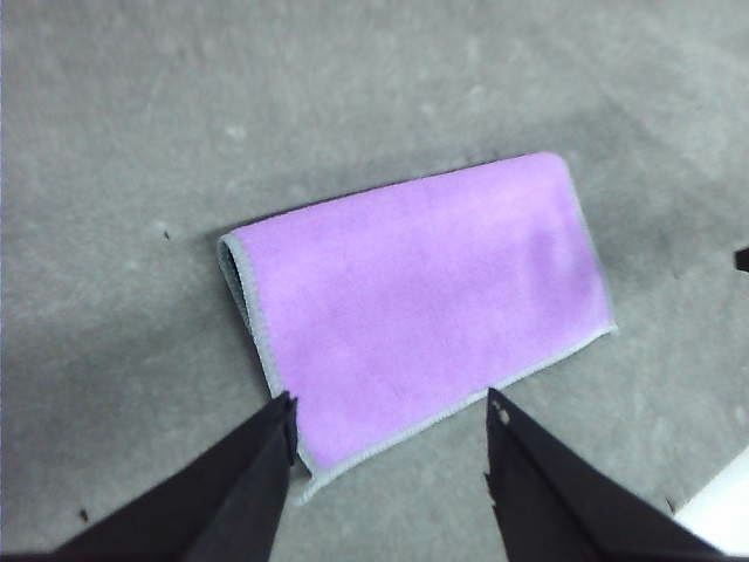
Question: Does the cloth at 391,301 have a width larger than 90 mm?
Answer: yes

